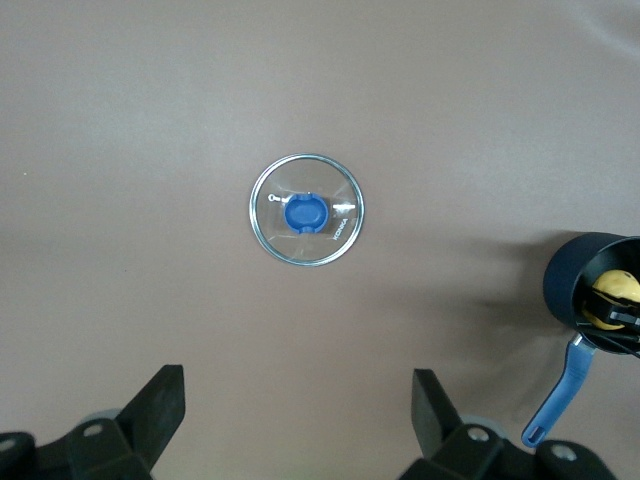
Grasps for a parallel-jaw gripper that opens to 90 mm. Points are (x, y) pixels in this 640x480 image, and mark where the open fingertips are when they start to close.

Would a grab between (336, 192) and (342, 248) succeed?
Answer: No

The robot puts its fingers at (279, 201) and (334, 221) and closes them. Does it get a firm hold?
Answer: Yes

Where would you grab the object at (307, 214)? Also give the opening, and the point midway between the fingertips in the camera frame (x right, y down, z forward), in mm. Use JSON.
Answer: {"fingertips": [[279, 215], [333, 209]], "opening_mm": 79, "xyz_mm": [-24, -47, 567]}

